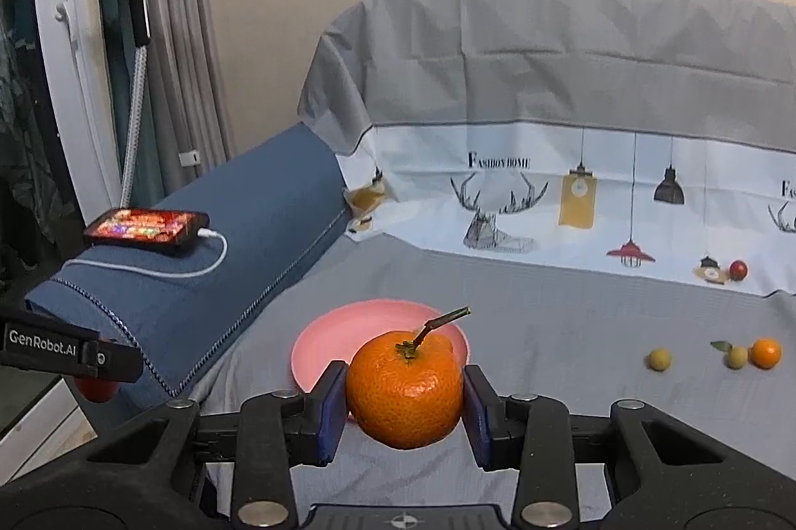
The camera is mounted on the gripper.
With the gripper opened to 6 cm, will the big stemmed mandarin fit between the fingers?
yes
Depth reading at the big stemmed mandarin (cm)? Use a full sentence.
The camera is separated from the big stemmed mandarin by 12.0 cm.
